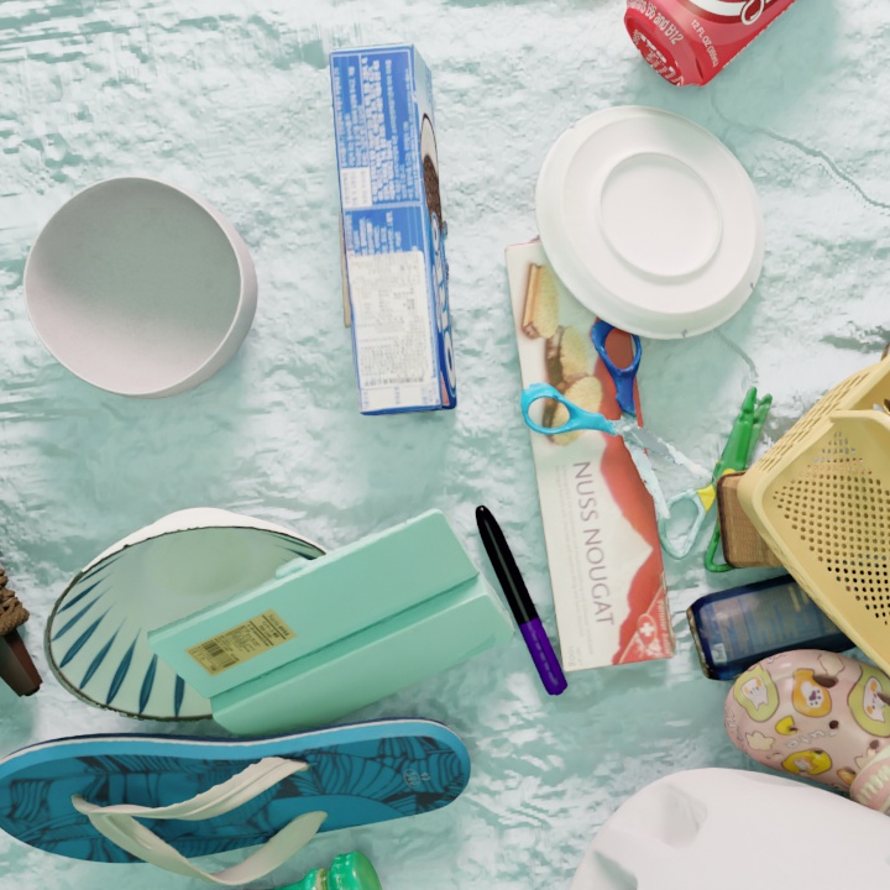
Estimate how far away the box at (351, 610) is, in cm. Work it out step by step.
Endpoints: (189, 686), (469, 556)
Physical size ≈ 18.9 cm
Size in the image = sqrt((469 - 189)^2 + (686 - 556)^2) = 309 px
Focal length ≈ 1130 px
Depth = focal length * physical size / size in the image = 1130 * 18.9 / 309 = 69.1 cm
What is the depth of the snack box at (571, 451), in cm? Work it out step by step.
Endpoints: (538, 240), (592, 667)
Physical size ≈ 27.6 cm
Size in the image = sqrt((592 - 538)^2 + (667 - 240)^2) = 430 px
Depth = focal length * physical size / size in the image = 1130 * 27.6 / 430 = 72.5 cm
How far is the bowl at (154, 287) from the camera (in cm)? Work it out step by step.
Endpoints: (23, 287), (256, 287)
Physical size ≈ 14.6 cm
Size in the image = 256 - 23 = 233 px
Depth = focal length * physical size / size in the image = 1130 * 14.6 / 233 = 70.8 cm
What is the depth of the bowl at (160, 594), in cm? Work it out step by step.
Endpoints: (233, 513), (99, 707)
Physical size ≈ 14.5 cm
Size in the image = sqrt((233 - 99)^2 + (707 - 513)^2) = 236 px
Depth = focal length * physical size / size in the image = 1130 * 14.5 / 236 = 69.4 cm
